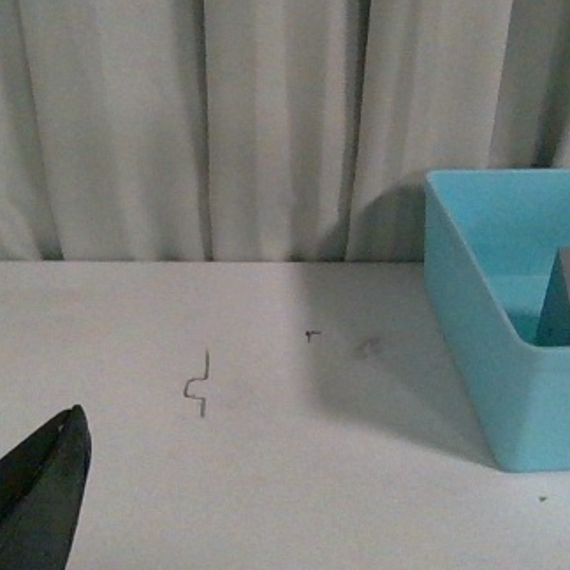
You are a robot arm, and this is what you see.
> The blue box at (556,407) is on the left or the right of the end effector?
right
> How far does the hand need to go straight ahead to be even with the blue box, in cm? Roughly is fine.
23 centimetres
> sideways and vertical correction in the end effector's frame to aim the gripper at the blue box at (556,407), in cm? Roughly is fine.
14 centimetres right and 20 centimetres down
